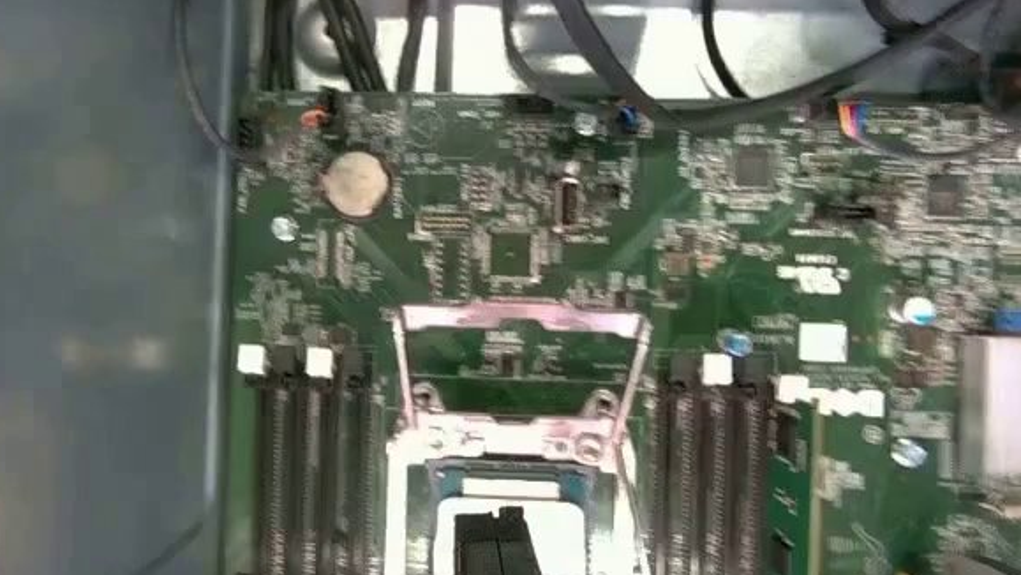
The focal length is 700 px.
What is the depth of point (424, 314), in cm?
22.1
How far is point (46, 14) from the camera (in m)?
0.148
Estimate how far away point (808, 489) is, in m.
0.188
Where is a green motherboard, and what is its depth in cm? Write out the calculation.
Location: (462, 265)
Endpoints: (231, 355), (964, 396)
Size in the image = √((964 − 231)² + (396 − 355)²) = 734 px
Physical size ≈ 22.6 cm
Depth = focal length × physical size ÷ size in the image = 700 × 22.6 ÷ 734 = 21.6 cm
